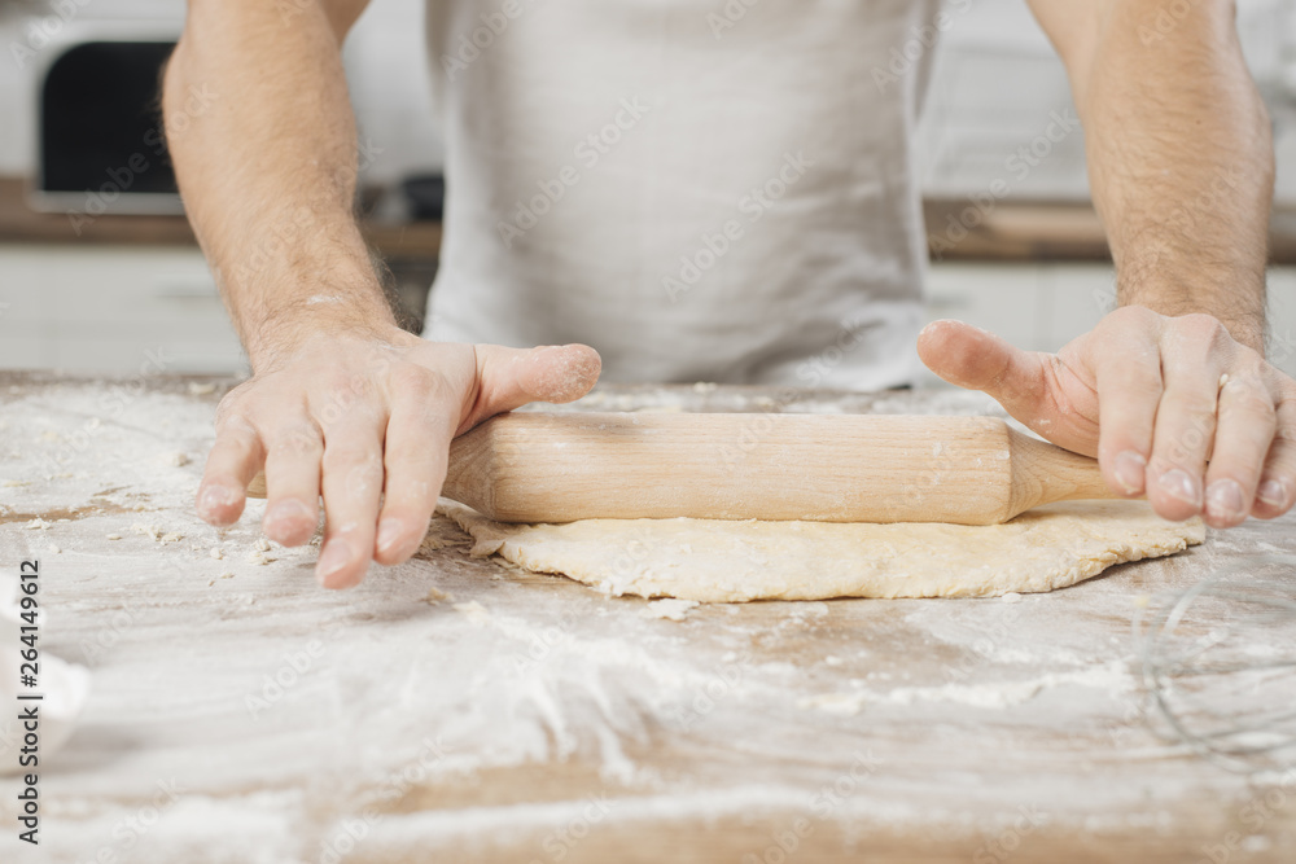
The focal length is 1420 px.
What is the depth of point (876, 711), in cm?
48.9
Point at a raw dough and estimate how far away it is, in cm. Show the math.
Location: (835, 552)
Endpoints: (472, 552), (1203, 536)
Size in the image = sqrt((1203 - 472)^2 + (552 - 536)^2) = 731 px
Physical size: about 31.1 cm
Depth = focal length * physical size / size in the image = 1420 * 31.1 / 731 = 60.4 cm
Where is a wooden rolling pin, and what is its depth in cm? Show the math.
Location: (761, 472)
Endpoints: (262, 478), (1098, 472)
Size in the image = sqrt((1098 - 262)^2 + (478 - 472)^2) = 836 px
Physical size: about 37.5 cm
Depth = focal length * physical size / size in the image = 1420 * 37.5 / 836 = 63.7 cm
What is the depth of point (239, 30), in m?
0.790
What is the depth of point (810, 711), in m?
0.488
